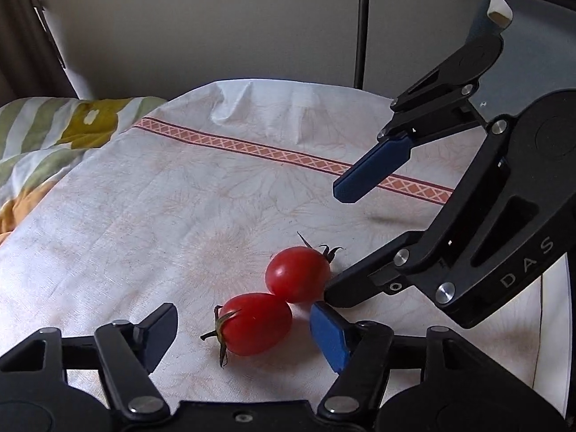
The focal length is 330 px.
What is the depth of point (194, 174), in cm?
26.6
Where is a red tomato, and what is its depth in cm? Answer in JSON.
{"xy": [252, 322], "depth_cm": 14.5}
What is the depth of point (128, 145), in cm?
31.0
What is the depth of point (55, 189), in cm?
29.5
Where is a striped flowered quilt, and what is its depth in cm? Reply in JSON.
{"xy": [32, 141], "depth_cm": 79.3}
